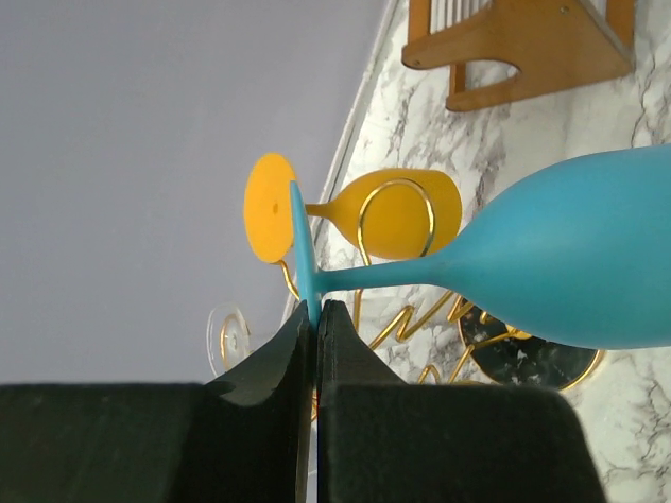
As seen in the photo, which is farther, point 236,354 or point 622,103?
point 622,103

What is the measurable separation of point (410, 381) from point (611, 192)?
0.485 meters

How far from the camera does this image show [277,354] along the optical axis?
0.093 meters

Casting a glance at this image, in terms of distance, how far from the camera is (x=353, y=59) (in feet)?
2.125

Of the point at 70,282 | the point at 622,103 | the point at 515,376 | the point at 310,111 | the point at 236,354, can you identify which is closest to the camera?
the point at 236,354

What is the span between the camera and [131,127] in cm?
50.3

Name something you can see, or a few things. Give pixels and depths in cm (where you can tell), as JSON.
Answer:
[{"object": "orange glass", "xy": [397, 214]}, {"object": "blue bowl", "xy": [592, 263], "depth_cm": 13.1}]

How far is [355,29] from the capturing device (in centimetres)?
62.6

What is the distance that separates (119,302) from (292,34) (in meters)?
0.448

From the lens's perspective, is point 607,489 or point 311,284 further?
point 607,489

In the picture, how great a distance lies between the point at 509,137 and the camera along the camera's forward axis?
1.567ft

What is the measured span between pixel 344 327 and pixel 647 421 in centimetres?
41.0

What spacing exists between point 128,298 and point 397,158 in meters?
0.437

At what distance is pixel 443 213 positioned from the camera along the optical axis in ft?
1.145

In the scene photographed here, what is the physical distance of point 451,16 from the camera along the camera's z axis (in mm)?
369

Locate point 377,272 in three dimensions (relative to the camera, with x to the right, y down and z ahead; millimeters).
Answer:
(15, 7, 148)

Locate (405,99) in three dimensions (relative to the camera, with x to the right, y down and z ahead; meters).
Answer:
(0.099, -0.216, 0.591)

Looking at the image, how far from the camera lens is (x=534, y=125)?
0.456 meters
